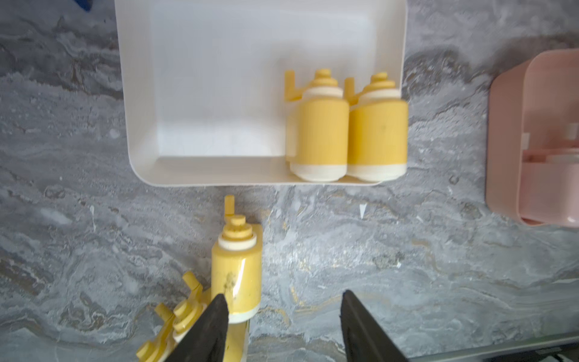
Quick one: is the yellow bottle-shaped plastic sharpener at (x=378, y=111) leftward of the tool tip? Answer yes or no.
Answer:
no
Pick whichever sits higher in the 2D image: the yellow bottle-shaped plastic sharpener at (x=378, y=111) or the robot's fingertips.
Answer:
the yellow bottle-shaped plastic sharpener at (x=378, y=111)
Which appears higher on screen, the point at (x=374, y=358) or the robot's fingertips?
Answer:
the robot's fingertips
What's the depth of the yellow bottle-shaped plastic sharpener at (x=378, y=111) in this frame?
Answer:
165 mm
